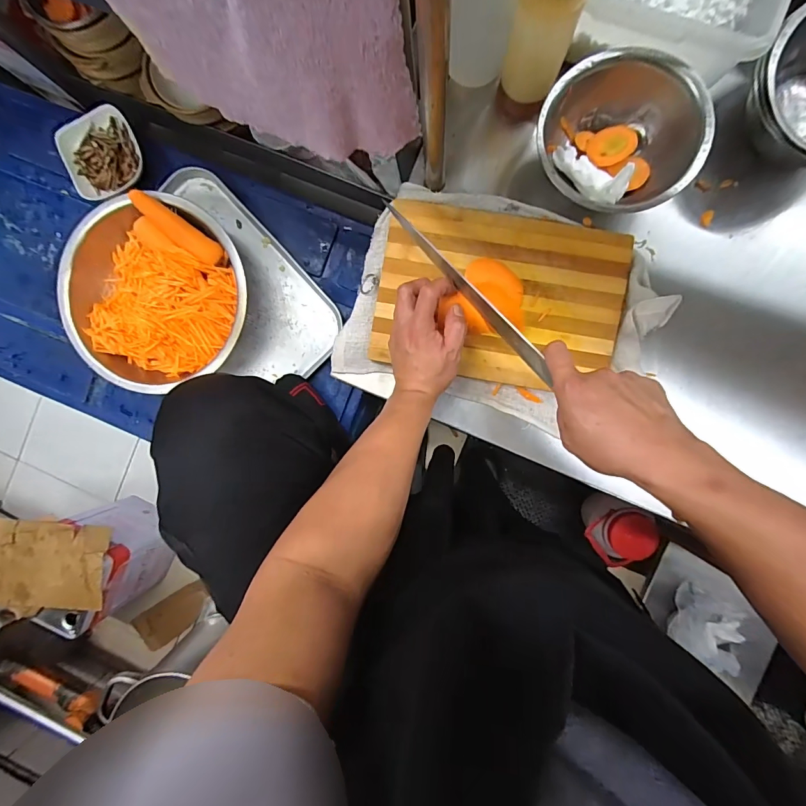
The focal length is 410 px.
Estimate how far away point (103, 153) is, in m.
0.77
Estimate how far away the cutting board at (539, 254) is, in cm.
50.5
